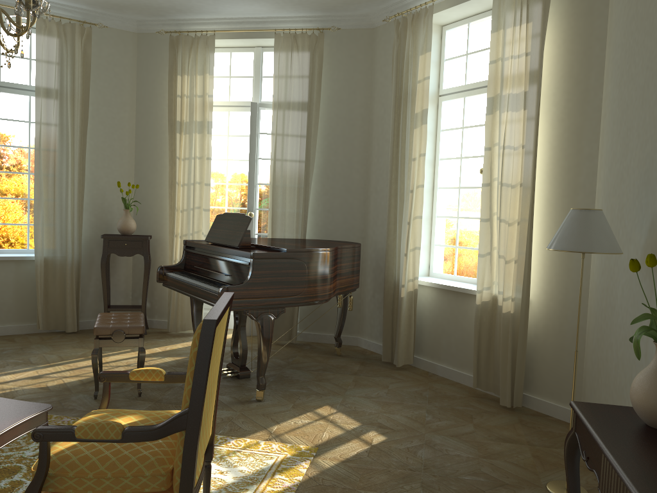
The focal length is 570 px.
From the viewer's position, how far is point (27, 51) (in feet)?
20.9

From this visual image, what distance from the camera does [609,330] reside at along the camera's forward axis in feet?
11.7

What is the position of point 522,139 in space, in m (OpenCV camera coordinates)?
(1.48, -0.82, 4.35)

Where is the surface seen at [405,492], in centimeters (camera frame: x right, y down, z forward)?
(41, 131, 304)

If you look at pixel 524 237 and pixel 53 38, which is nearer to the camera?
pixel 524 237

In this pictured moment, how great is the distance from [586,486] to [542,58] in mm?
2916

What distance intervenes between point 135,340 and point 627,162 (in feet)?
11.8

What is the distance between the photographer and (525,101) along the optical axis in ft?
14.2

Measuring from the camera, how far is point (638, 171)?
3192mm

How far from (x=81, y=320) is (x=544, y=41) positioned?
18.3ft

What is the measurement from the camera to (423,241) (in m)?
5.81

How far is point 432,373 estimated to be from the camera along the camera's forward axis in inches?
212

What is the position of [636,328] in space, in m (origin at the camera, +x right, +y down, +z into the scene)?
(1.67, 0.44, 3.09)

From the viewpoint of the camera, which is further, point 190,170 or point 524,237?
point 190,170

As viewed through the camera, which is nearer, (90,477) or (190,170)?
(90,477)

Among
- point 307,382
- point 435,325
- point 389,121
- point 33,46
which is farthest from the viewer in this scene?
point 33,46

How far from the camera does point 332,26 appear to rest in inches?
239

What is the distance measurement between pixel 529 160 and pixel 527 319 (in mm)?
1219

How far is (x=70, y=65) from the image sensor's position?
6.19 metres

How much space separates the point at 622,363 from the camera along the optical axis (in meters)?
3.30

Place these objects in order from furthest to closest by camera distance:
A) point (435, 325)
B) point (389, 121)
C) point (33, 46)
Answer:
point (33, 46) → point (389, 121) → point (435, 325)

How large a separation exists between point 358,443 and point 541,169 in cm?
249

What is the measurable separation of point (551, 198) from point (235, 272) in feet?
8.22
